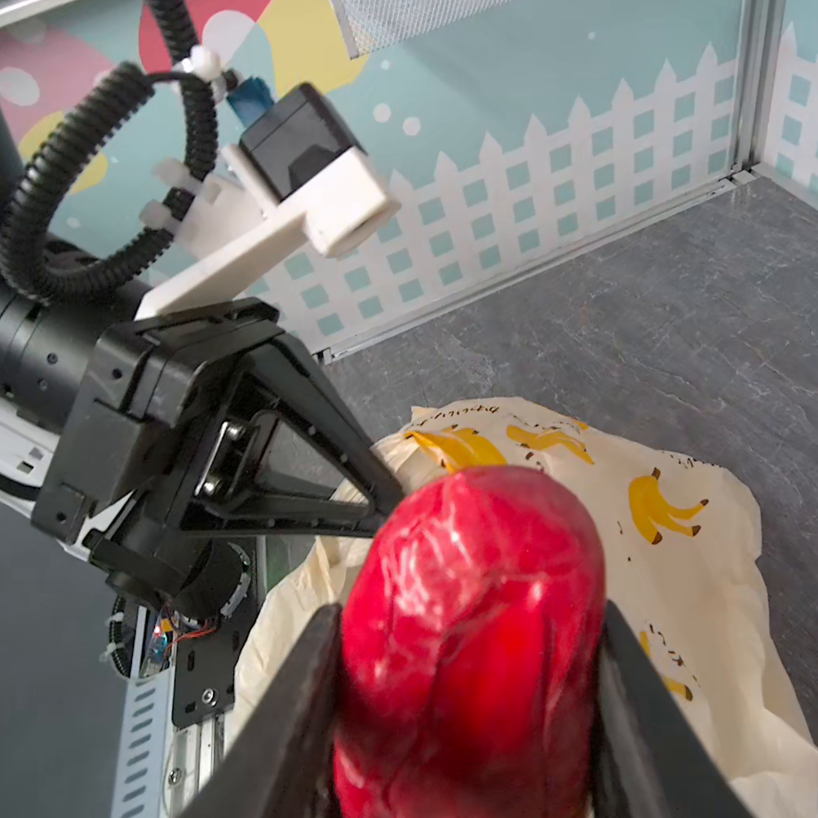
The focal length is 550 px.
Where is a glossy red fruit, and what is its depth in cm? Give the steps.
Pixel: (477, 598)
Edge pixels: (342, 647), (594, 663)
Apparent size = √((594 − 342)² + (663 − 647)²) = 253 px
True size ≈ 3.4 cm
Depth = focal length × true size ÷ apparent size = 550 × 3.4 ÷ 253 = 7.4 cm
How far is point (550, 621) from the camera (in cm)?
7.2
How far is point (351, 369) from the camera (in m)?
0.667
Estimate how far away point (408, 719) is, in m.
0.069
